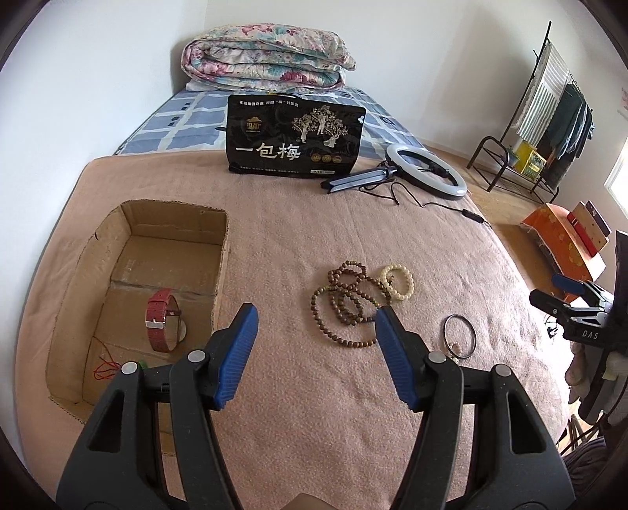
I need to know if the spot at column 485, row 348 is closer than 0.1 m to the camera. Nope
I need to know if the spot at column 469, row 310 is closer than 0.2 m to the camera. Nope
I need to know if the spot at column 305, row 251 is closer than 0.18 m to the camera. Nope
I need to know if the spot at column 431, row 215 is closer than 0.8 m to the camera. Yep
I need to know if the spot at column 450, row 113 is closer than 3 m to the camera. Yep
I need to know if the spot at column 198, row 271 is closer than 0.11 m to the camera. Nope
